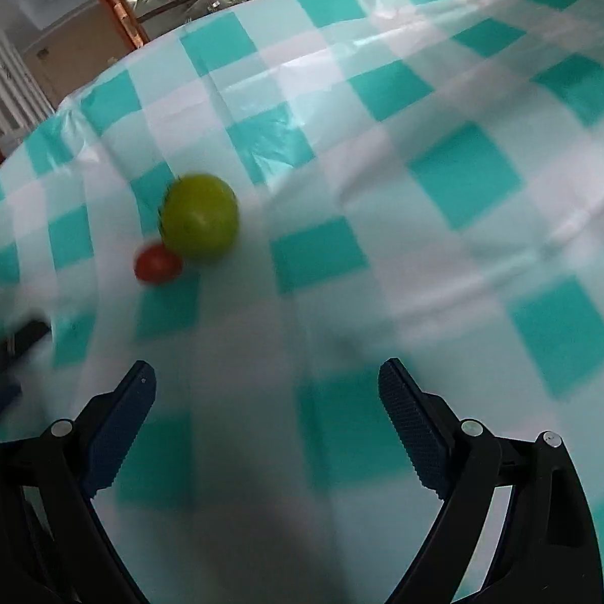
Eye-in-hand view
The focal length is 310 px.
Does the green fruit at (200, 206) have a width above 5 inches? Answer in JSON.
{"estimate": false}
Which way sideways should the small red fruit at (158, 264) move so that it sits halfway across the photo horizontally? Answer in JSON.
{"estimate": "right"}
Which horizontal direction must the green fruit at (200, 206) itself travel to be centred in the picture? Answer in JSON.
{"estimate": "right"}
